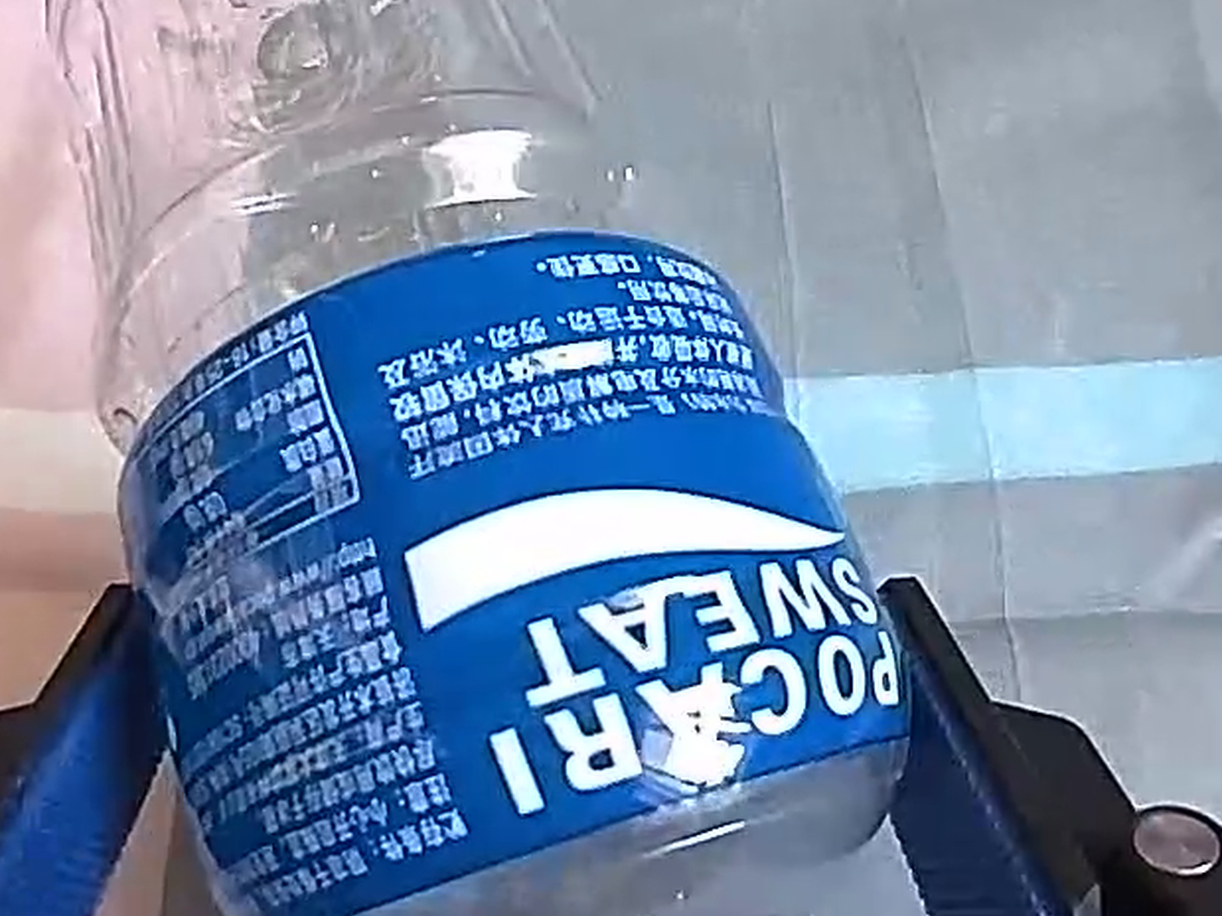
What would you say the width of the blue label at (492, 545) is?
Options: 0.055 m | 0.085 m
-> 0.055 m
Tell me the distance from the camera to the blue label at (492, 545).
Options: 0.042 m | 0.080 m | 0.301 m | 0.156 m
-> 0.080 m
